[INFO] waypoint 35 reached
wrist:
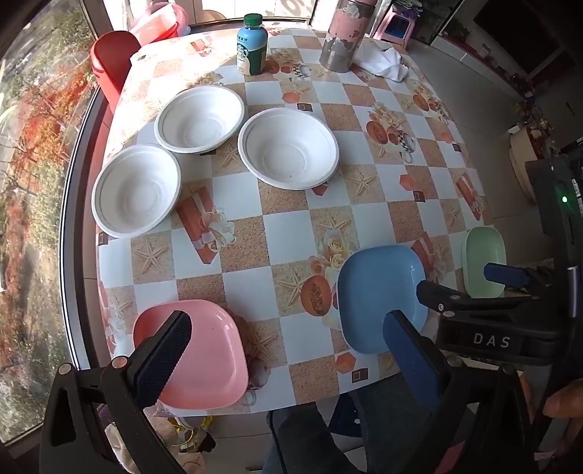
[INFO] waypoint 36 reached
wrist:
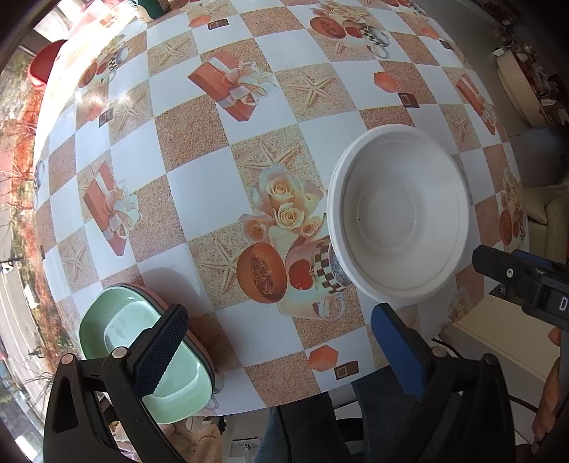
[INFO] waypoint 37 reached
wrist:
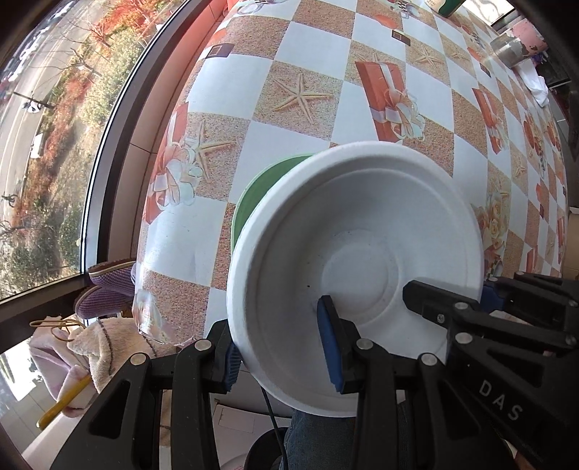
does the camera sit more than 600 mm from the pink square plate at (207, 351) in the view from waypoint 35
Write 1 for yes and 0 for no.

0

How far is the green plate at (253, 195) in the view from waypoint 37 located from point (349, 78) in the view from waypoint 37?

Approximately 134 mm.

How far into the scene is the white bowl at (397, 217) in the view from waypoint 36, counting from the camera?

Approximately 228 mm.

